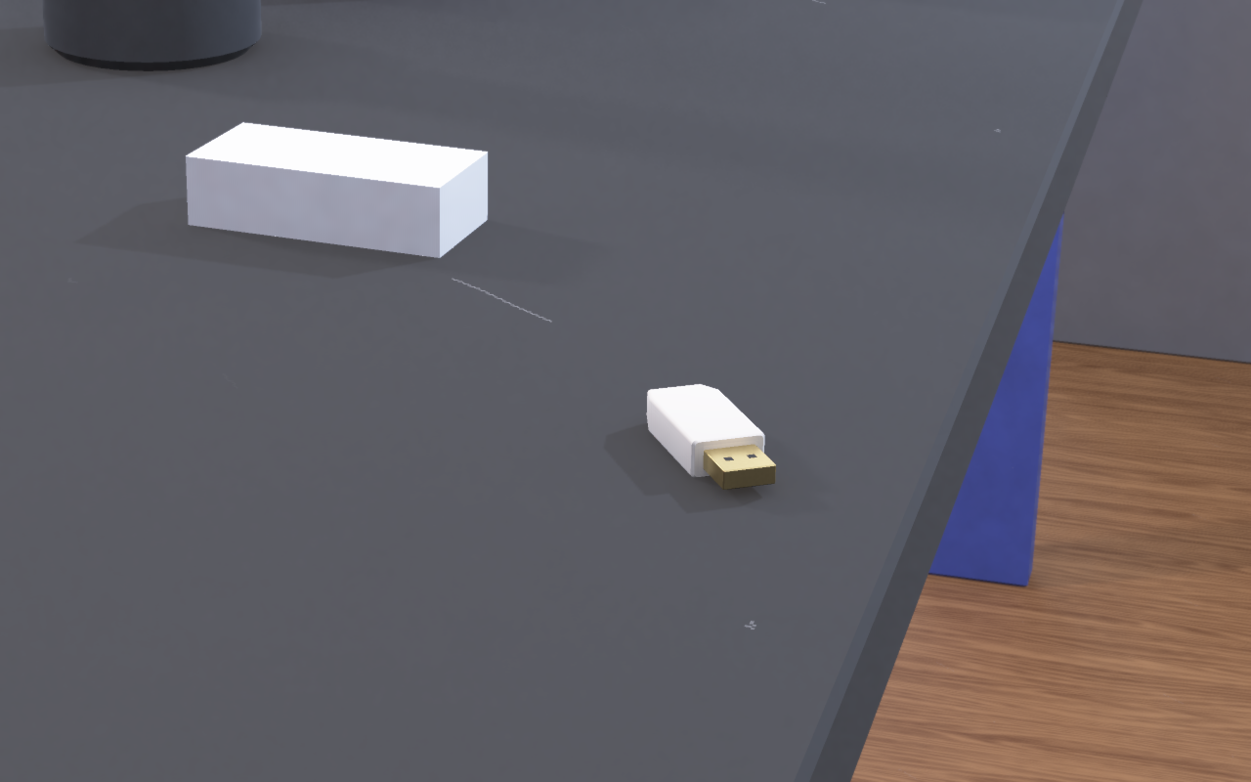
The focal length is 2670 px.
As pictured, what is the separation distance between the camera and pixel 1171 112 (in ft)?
10.352

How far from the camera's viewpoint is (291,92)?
85.2cm

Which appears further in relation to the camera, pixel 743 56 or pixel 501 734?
pixel 743 56

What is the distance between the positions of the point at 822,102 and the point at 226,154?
0.727ft

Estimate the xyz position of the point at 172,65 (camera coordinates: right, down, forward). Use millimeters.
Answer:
(-148, -106, 871)

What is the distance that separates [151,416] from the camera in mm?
597

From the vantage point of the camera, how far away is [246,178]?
2.342 ft

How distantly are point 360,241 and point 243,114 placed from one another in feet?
0.441

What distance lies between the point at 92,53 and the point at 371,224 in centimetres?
20.4

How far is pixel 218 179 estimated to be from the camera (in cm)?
71.7

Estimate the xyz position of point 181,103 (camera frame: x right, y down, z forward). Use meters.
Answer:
(-0.140, -0.090, 0.837)

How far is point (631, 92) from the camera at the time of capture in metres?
0.862

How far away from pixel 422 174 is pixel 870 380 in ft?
0.482

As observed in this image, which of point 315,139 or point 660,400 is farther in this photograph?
point 315,139

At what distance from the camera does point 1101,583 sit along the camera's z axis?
104.71 inches

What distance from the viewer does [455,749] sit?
46.1 cm

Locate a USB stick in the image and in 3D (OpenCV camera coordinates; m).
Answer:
(710, 436), at (0.018, 0.010, 0.572)

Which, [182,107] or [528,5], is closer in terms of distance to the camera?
[182,107]
